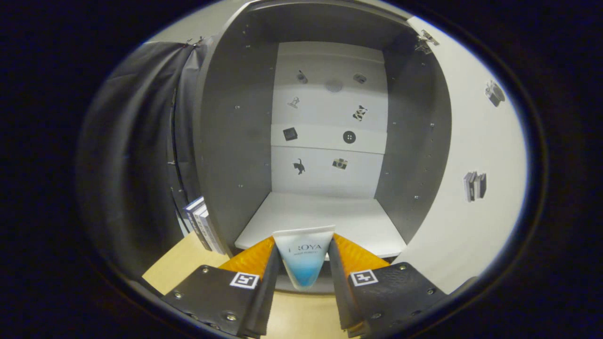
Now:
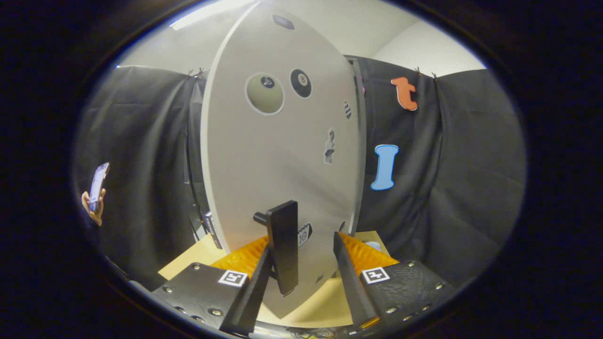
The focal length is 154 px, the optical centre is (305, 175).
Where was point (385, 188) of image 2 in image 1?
hidden
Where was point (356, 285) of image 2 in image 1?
on the gripper
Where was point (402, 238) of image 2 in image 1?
hidden
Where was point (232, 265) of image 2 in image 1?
on the gripper
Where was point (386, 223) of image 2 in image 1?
hidden
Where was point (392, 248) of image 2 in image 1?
hidden
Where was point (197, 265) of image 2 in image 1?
on the gripper
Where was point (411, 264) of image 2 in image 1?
on the gripper
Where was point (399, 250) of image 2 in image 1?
hidden
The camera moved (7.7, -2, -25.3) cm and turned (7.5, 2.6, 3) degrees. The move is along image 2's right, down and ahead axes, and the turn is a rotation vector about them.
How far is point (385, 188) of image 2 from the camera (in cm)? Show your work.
Match in image 1: hidden, so can't triangulate
Depth by eye ≈ 85.3 cm
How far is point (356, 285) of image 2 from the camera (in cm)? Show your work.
Match in image 1: it moves with the camera, so can't triangulate
Depth by eye ≈ 6.5 cm
